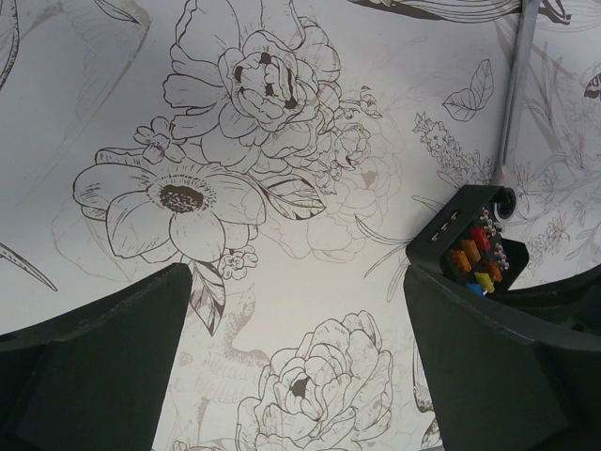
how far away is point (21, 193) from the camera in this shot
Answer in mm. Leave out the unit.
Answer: 164
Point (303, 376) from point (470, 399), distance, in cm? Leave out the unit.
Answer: 18.3
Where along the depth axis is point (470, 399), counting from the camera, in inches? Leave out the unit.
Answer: 3.6
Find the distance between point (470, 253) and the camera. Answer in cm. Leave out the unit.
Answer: 27.7
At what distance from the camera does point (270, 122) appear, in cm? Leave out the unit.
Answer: 21.8
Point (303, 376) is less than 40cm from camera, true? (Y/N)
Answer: Y
